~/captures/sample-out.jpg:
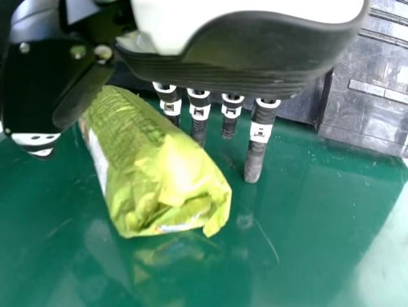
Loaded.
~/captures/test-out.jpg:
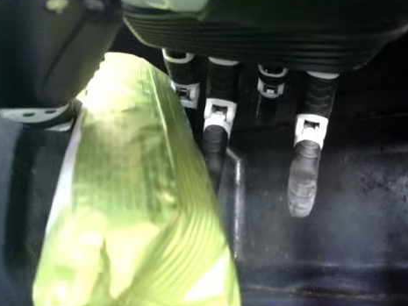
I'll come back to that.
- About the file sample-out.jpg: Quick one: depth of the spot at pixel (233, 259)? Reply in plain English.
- The estimated depth of the spot at pixel (233, 259) from the camera is 101 mm.
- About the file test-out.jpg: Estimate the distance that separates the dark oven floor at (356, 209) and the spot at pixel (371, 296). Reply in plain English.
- Between the dark oven floor at (356, 209) and the spot at pixel (371, 296), the distance is 94 mm.
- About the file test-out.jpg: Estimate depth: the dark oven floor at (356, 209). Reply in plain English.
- From the lens, the dark oven floor at (356, 209) is about 311 mm away.
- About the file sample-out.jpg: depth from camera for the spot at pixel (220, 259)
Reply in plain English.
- Seen from the camera, the spot at pixel (220, 259) lies at a depth of 100 mm.
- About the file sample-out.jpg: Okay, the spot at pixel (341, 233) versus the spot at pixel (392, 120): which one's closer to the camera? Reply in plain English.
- When the spot at pixel (341, 233) and the spot at pixel (392, 120) are compared by distance to the camera, the closer is the spot at pixel (341, 233).
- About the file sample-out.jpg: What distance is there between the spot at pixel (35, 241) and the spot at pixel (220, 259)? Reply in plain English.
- As the crow flies, the spot at pixel (35, 241) to the spot at pixel (220, 259) is 97 mm.
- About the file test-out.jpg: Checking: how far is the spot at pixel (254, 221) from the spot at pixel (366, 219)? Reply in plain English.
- The spot at pixel (254, 221) and the spot at pixel (366, 219) are 134 mm apart.
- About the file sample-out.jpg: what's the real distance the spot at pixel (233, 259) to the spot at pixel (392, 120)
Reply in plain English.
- The distance of the spot at pixel (233, 259) from the spot at pixel (392, 120) is about 176 mm.
